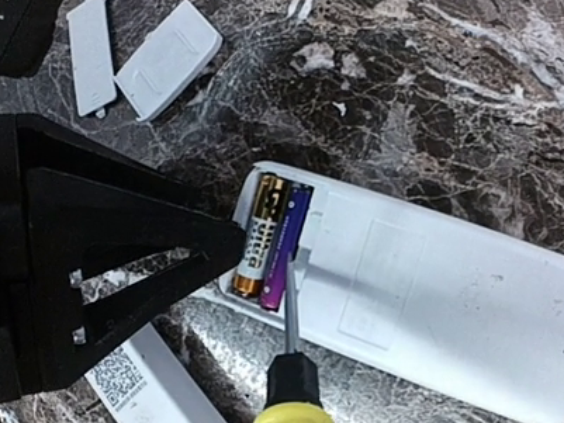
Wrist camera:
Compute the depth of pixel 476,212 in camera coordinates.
15.2 centimetres
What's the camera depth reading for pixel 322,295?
15.4 centimetres
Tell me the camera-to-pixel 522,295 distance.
12.9 centimetres
